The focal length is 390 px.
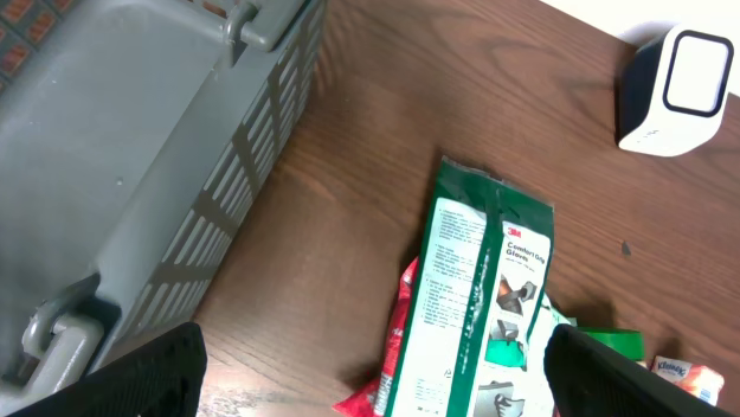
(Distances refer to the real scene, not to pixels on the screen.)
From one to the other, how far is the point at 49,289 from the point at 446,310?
338 mm

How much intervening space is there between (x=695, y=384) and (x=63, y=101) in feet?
2.10

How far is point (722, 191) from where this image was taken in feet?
1.53

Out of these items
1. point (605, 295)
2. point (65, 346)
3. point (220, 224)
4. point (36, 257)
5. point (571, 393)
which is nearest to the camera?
point (571, 393)

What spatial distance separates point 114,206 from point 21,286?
9.3cm

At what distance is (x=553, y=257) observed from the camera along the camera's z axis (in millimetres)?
416

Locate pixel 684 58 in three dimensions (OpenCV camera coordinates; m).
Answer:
(0.330, -0.157, 0.397)

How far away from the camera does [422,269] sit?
34.7 centimetres

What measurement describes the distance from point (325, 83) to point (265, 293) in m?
0.23

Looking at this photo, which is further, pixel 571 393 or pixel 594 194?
pixel 594 194

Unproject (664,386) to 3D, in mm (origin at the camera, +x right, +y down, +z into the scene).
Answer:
(49, 30, 63)

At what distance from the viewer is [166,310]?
22.1 centimetres

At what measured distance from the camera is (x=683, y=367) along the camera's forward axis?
37.5 cm

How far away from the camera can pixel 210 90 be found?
18.2 cm

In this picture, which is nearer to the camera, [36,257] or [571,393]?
[571,393]

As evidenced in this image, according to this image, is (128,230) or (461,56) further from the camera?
(461,56)

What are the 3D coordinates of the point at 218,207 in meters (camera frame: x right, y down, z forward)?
(-0.087, 0.000, 0.221)

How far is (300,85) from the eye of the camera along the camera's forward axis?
0.967 feet

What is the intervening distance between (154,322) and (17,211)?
21.9cm

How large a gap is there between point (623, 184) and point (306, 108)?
0.38 m

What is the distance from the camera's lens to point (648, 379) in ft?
0.21

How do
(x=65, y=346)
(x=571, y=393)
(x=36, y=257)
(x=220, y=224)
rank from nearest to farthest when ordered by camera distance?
(x=571, y=393) → (x=65, y=346) → (x=220, y=224) → (x=36, y=257)

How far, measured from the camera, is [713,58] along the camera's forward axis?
39.8 cm
